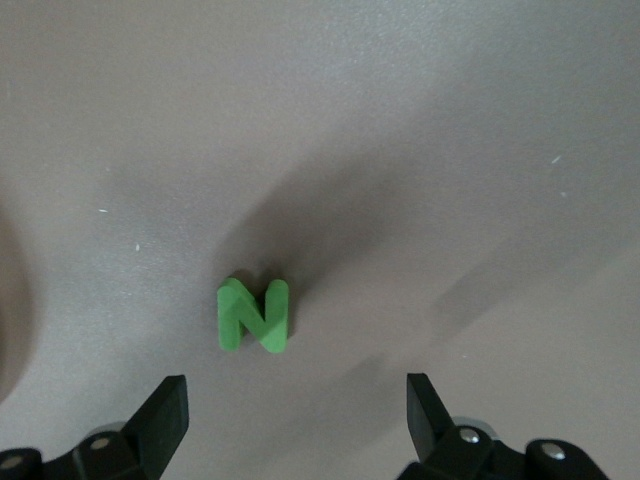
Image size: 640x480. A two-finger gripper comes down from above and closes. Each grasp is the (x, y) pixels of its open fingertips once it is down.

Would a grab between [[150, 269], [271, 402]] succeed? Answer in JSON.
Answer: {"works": false, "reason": "slips"}

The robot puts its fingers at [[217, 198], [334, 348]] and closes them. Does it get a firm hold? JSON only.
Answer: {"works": false, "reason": "slips"}

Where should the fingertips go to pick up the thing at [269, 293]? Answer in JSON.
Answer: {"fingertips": [[196, 311], [314, 314]]}

